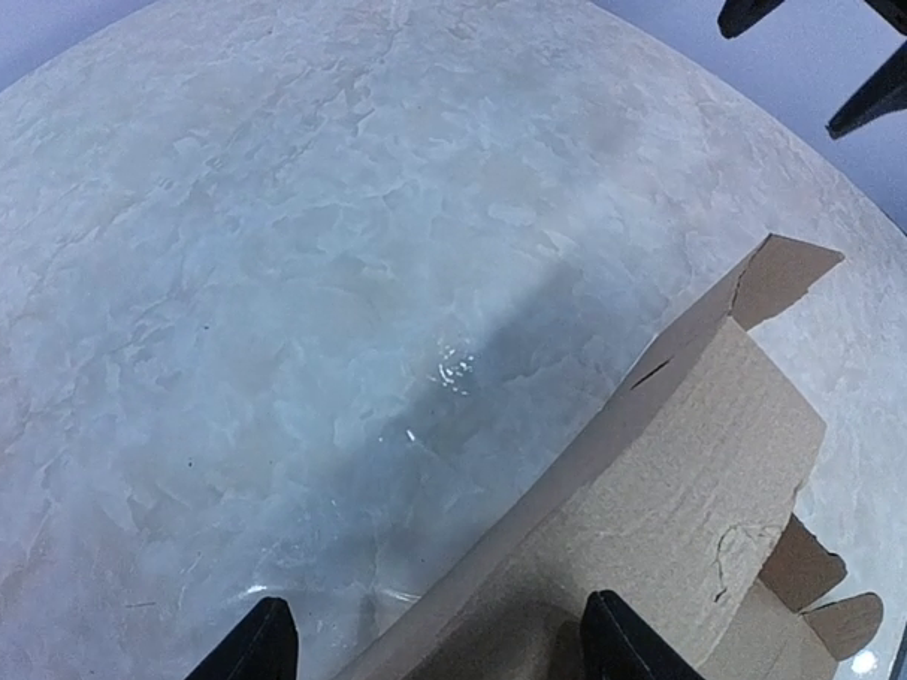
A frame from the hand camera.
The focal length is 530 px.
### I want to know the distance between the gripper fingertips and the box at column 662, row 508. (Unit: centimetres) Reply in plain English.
Measured from the fingertips, the box at column 662, row 508 is 5.4 centimetres away.

